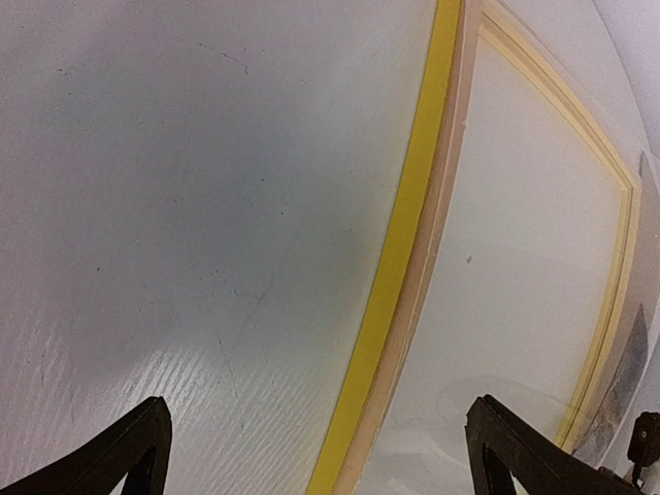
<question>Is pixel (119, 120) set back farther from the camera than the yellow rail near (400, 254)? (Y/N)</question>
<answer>N.</answer>
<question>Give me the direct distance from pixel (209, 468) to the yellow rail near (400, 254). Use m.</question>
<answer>Roughly 0.135 m.</answer>
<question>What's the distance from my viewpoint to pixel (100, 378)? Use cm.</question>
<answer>Roughly 11.3 cm.</answer>
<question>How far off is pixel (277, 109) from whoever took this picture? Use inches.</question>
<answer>Roughly 5.2 in.</answer>
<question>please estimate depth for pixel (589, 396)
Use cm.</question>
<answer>Roughly 31.9 cm.</answer>
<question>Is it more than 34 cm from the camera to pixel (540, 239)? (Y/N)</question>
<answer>N.</answer>
